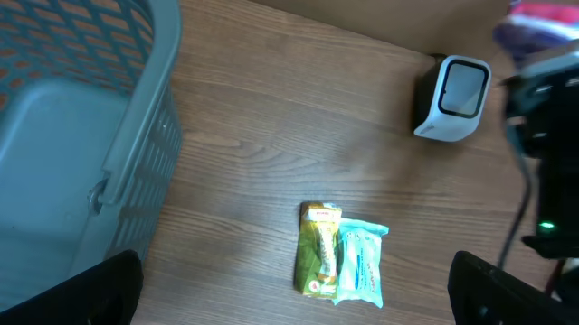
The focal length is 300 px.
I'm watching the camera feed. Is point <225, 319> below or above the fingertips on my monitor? Below.
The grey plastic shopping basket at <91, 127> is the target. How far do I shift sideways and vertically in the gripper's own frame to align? Left: 29.0 centimetres, then down: 6.8 centimetres.
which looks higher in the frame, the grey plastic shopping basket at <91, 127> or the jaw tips The grey plastic shopping basket at <91, 127>.
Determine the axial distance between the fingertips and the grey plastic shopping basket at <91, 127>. 33.3 centimetres.
